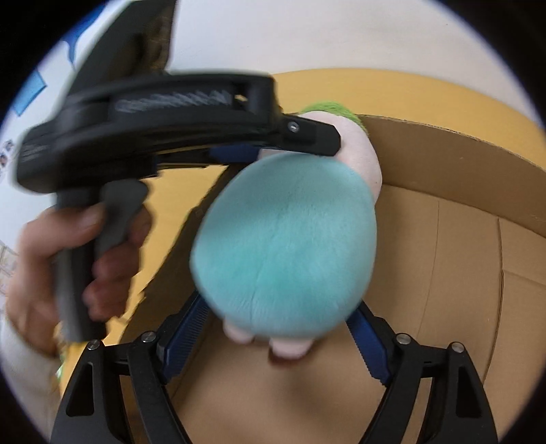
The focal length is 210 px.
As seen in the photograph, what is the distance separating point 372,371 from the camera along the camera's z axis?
7.0 centimetres

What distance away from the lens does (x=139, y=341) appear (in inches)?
2.70

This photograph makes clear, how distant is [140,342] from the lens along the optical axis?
0.068 m

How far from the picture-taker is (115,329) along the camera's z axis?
0.213 metres

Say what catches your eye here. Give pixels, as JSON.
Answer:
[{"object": "box floor", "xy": [444, 273]}]

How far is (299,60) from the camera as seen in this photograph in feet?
1.739

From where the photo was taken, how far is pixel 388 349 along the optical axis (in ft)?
0.227
